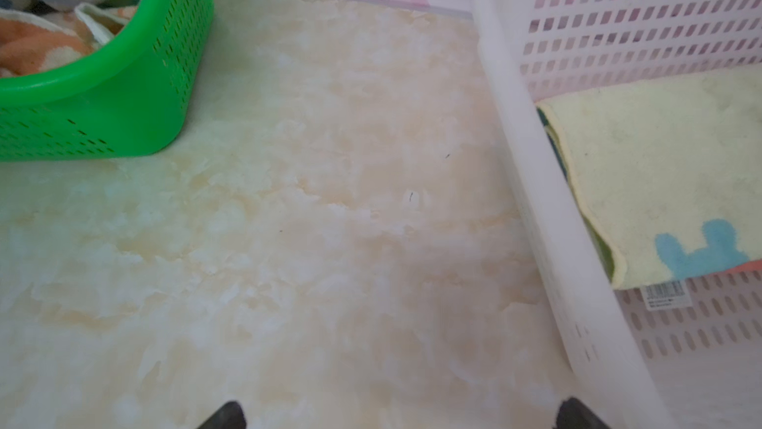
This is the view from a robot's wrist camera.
- is the green perforated basket near 103,107 too far away for the fingertips if they can only reach 0.5 m? True or false?
- False.
- In this view, is the towel near 719,169 located to the left of the fingertips? True or false?
- False.
- To line up with the white basket near 739,385, should the gripper sidestep left or right?
- Right.
